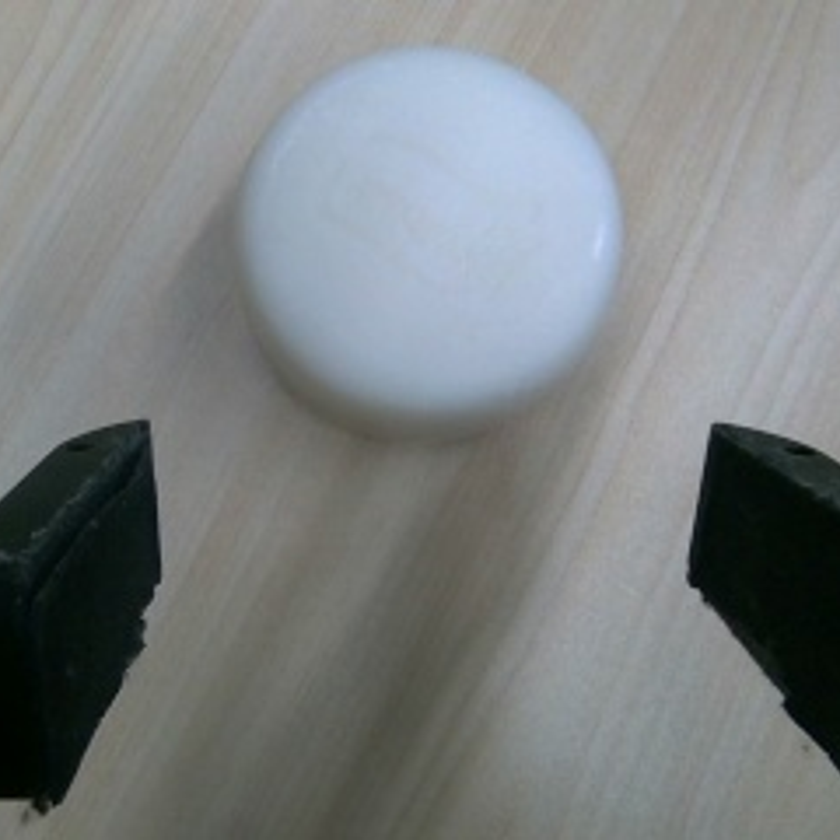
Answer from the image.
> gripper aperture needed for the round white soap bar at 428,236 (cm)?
6.1
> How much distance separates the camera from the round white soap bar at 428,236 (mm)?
120
